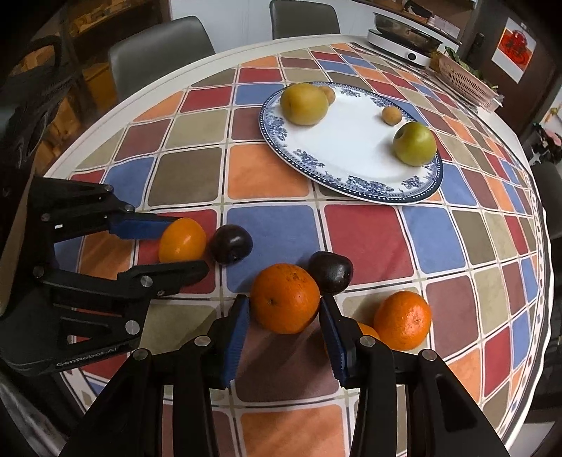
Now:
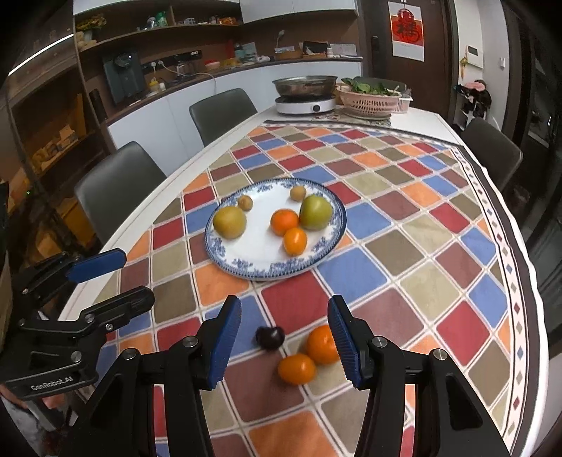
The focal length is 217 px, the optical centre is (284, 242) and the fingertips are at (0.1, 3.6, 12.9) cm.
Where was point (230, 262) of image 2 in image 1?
[291, 150]
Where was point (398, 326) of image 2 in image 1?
[462, 324]
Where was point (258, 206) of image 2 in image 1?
[339, 107]
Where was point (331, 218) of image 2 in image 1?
[429, 160]
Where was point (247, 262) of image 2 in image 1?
[316, 160]
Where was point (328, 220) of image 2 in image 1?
[426, 162]
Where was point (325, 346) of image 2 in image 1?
[409, 325]
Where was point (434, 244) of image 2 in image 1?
[504, 251]
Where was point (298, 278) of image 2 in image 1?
[376, 210]
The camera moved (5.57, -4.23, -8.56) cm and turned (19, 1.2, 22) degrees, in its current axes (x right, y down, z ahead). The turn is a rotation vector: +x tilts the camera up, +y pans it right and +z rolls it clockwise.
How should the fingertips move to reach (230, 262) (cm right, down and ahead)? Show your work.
Same point in image 1: (291, 150)
Lens distortion: small
With the camera's turn undone = (291, 150) rotated by (-19, -1.2, -22) degrees = (267, 230)
Disparity in x = 267 − 230 = 37 px
Pixels from centre = 267 − 284 = -17 px
Depth = (focal length × move right − pixels from centre × move ahead) ÷ disparity = (217 × 5.57 − (-17) × (-8.56)) ÷ 37 = (1208.69 − 145.52) ÷ 37 = 1063.17 ÷ 37 = 28.7 cm
Right of the camera ≈ -7.3 cm
Down from the camera ≈ 2.7 cm
Offset = (right, down, depth) − fingertips = (-7.3, 2.7, 28.7) − (0.1, 3.6, 12.9) = (-7.4, -0.9, 15.8) cm
Between the fingers? no
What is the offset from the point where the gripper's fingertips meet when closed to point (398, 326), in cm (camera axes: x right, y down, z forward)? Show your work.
Same point in image 1: (462, 324)
Lens distortion: too large to triangulate
Estimated depth ≈ 20.5 cm
Right of the camera ≈ 12.8 cm
Down from the camera ≈ 9.4 cm
Offset = (right, down, depth) − fingertips = (12.8, 9.4, 20.5) − (0.1, 3.6, 12.9) = (12.7, 5.8, 7.6) cm
Between the fingers? no
